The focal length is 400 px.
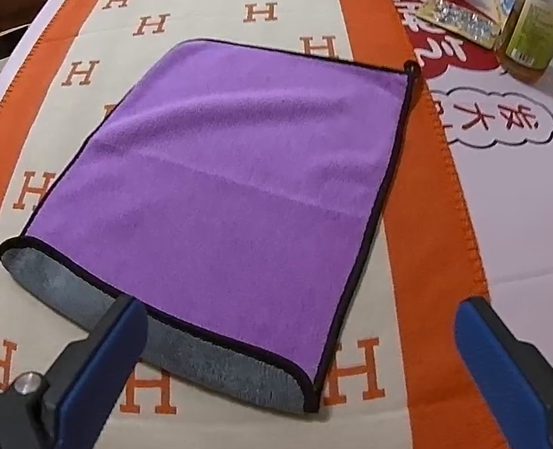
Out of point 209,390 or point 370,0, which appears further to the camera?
point 370,0

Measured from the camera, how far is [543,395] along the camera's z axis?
6.7 centimetres

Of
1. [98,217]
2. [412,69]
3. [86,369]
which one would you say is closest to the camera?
[86,369]

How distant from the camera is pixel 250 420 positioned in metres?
0.256

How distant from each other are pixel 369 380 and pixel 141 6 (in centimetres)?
55.3

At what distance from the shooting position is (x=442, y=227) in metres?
0.318

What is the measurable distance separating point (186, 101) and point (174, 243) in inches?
6.03

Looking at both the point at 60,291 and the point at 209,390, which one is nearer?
the point at 209,390

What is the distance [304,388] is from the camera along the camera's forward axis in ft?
0.807

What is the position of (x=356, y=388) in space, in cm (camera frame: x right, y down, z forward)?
(5.5, 11.8, 26.3)

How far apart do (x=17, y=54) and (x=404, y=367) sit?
25.07 inches

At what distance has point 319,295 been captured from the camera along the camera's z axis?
293mm

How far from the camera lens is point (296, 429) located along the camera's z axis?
0.251 meters

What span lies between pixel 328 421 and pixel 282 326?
0.078 m

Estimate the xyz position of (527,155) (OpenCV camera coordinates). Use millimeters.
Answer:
(262, -67, 351)

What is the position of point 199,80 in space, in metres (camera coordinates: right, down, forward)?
(-0.084, -0.153, 0.402)

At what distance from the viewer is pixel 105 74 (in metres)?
0.427

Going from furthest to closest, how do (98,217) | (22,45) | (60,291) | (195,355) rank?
(22,45), (98,217), (60,291), (195,355)

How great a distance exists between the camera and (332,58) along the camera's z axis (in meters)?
0.405

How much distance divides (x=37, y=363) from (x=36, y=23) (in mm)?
539

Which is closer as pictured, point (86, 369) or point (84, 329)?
point (86, 369)

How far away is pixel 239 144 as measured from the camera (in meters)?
0.360

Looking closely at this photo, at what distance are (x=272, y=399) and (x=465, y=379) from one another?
142 millimetres
